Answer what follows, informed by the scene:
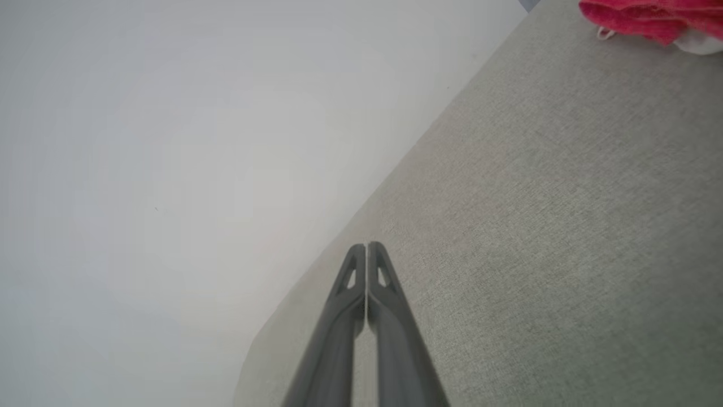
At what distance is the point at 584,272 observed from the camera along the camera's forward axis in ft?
0.470

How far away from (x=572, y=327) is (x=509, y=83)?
0.773ft

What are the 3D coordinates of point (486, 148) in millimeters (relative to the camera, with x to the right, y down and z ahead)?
(115, -48, 255)

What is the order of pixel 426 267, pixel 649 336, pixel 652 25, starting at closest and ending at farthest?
pixel 649 336 < pixel 652 25 < pixel 426 267

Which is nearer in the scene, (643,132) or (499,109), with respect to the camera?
(643,132)

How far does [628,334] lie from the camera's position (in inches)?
4.67

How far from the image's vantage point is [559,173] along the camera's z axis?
7.06 inches

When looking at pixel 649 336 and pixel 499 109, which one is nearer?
pixel 649 336

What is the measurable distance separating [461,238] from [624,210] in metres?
0.105

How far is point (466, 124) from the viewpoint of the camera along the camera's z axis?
0.310 m

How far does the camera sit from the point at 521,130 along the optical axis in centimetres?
22.8

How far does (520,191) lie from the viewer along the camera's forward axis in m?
0.199

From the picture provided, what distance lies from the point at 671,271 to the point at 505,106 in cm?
19.3

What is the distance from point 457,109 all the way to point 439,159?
0.080m

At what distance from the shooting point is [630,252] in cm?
13.0

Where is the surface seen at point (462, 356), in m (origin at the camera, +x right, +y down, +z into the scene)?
(0.066, 0.102, 0.180)

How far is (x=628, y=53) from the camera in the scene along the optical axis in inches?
7.02

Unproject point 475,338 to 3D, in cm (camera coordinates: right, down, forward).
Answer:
(7.4, 8.8, 17.8)

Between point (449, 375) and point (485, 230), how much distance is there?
103 mm

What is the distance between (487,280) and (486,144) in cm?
13.2

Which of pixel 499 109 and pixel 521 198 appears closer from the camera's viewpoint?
pixel 521 198

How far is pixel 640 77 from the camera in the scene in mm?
163

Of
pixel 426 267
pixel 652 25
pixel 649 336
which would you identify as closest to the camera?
pixel 649 336
